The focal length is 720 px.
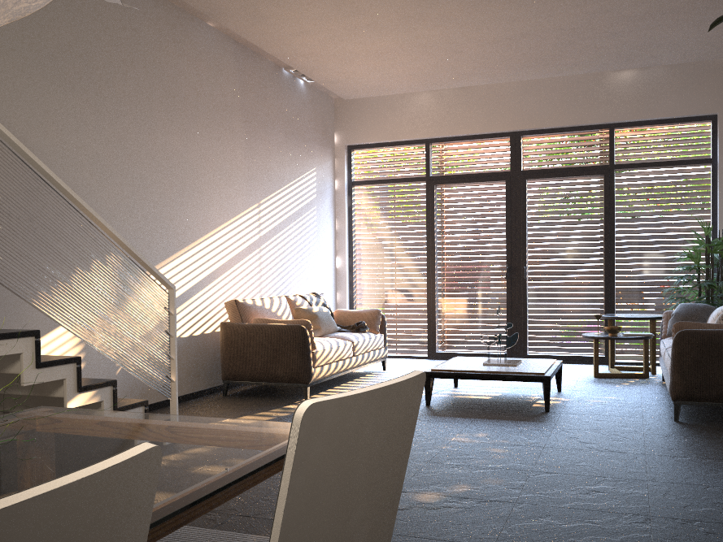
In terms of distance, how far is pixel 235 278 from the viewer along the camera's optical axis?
734cm

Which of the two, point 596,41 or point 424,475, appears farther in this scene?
point 596,41

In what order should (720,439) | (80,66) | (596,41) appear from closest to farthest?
(720,439) < (80,66) < (596,41)

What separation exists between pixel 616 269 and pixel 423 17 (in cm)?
407

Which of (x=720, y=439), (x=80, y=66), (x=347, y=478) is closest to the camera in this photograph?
(x=347, y=478)

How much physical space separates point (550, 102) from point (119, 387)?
6113mm

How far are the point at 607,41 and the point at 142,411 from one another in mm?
5715

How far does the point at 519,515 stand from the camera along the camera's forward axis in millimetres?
3268

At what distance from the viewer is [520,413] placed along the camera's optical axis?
572 cm

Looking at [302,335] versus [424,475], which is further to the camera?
[302,335]

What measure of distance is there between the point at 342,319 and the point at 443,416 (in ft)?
9.64

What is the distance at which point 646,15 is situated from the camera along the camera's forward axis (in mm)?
6576

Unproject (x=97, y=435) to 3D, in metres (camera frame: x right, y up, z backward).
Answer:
(-0.66, -0.41, -1.77)

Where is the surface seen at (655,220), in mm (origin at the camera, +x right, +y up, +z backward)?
(3504, 598, -8642)

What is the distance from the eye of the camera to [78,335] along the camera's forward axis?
3909mm

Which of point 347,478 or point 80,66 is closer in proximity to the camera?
point 347,478

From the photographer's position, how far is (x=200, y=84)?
6813 millimetres

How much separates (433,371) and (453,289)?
3.51 meters

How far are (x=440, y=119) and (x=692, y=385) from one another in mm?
5179

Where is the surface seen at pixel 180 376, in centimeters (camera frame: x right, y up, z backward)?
(-162, -95, -641)

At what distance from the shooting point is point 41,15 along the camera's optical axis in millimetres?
4986

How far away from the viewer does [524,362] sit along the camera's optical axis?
6503mm

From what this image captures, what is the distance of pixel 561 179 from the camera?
9026 millimetres
